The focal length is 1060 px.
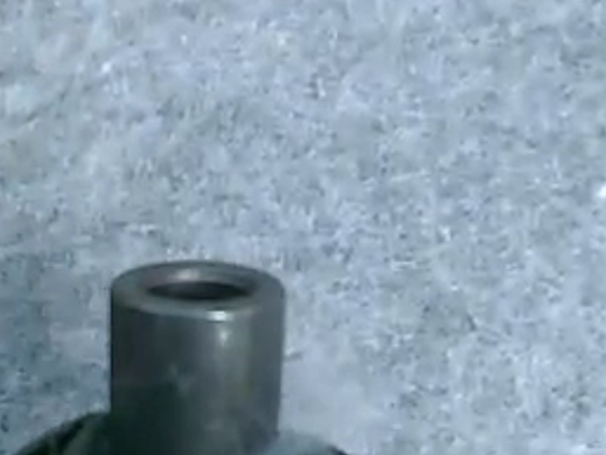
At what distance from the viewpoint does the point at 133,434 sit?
0.109 meters

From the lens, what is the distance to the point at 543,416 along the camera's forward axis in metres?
0.171

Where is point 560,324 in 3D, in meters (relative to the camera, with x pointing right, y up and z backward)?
(0.041, -0.016, -0.173)

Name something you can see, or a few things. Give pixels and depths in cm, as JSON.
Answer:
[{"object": "black sleeve", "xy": [196, 392], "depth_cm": 10.6}]

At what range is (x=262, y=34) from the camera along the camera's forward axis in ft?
0.592

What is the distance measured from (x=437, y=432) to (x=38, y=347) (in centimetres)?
6.8

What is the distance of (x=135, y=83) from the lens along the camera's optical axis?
0.181m

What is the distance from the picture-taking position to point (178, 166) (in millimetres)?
180

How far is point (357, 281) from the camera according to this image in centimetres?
17.6

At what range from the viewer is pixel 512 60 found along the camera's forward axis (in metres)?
0.177

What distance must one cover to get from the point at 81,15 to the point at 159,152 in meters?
0.028

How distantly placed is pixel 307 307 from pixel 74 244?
4.1 centimetres

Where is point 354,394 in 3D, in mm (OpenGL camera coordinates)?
(8, -27, -174)

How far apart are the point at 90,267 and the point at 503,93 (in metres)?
0.075

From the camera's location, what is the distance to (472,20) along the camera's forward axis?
0.584 feet
